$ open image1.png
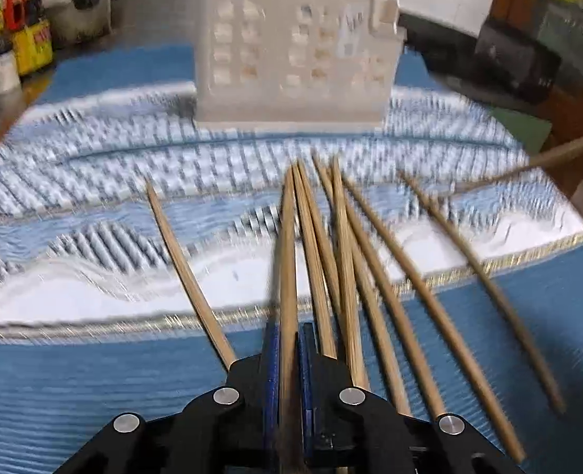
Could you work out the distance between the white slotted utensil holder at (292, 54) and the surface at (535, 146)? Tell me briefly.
1.132 meters or so.
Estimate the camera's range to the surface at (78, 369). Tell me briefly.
Depth: 0.125 meters.
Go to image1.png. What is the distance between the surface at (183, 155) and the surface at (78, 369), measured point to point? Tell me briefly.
roughly 0.182 meters
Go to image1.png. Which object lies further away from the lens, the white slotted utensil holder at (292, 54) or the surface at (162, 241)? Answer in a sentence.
The white slotted utensil holder at (292, 54), it's more distant.
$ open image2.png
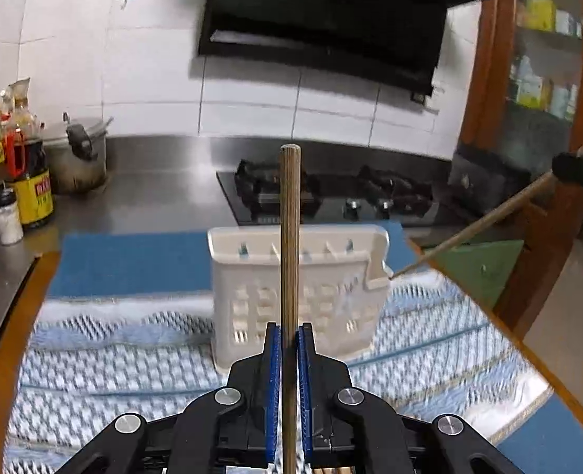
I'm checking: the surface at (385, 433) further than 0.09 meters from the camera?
no
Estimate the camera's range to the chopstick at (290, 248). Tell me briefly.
About 0.102 meters from the camera.
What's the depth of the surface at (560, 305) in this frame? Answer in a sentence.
I'd estimate 1.091 meters.
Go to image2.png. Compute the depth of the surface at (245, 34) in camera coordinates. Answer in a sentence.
Its depth is about 0.851 meters.
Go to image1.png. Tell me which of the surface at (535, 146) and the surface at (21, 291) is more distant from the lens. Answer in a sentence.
The surface at (535, 146) is the farther one.
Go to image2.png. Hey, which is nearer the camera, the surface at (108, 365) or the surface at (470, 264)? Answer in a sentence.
The surface at (108, 365) sits closer.
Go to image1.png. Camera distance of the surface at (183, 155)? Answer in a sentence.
I'd estimate 0.249 meters.
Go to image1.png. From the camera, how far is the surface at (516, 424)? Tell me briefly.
About 0.129 meters from the camera.
